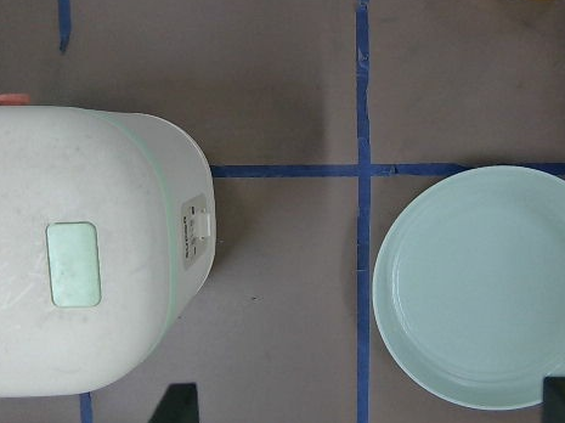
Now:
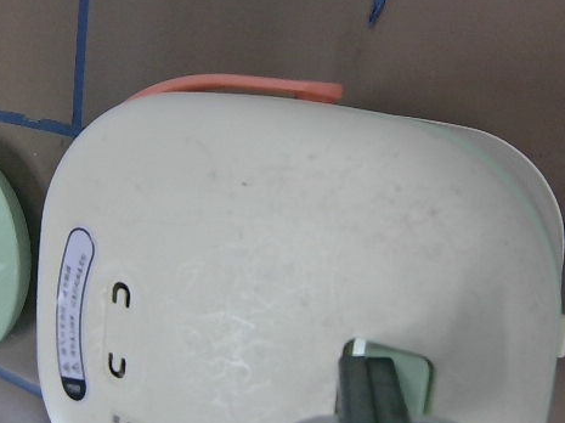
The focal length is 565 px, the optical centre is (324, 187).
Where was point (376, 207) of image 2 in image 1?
[47, 152]
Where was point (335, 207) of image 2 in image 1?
[25, 156]
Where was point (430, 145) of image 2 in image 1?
[73, 116]
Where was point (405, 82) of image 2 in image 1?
[95, 90]
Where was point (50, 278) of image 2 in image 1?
out of view
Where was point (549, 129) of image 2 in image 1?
[195, 107]
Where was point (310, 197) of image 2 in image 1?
[10, 154]
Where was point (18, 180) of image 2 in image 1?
out of view
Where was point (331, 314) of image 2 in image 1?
[34, 214]
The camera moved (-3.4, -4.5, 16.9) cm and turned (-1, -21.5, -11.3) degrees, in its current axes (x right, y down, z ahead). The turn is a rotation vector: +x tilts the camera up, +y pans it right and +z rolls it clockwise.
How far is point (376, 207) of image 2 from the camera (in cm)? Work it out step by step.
Same point in image 1: (47, 152)
Lens distortion: small
Corrected for the turn = (47, 152) rotated by (1, 21.5, 11.3) degrees = (288, 117)
Parallax in y = 117 - 207 = -90 px
Pixels from centre = 117 - 187 = -70 px
Depth = (focal length * move down - pixels from centre * move ahead) / parallax = (565 * (-4.5) - (-70) * 16.9) / (-90) = (-2542.5 - (-1183)) / (-90) = -1359.5 / (-90) = 15.1 cm
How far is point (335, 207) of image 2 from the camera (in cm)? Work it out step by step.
Same point in image 1: (25, 156)
Lens distortion: small
Corrected for the turn = (25, 156) rotated by (1, 21.5, 11.3) degrees = (270, 118)
Parallax in y = 118 - 207 = -89 px
Pixels from centre = 118 - 187 = -69 px
Depth = (focal length * move down - pixels from centre * move ahead) / parallax = (565 * (-4.5) - (-69) * 16.9) / (-89) = (-2542.5 - (-1166.1)) / (-89) = -1376.4 / (-89) = 15.5 cm
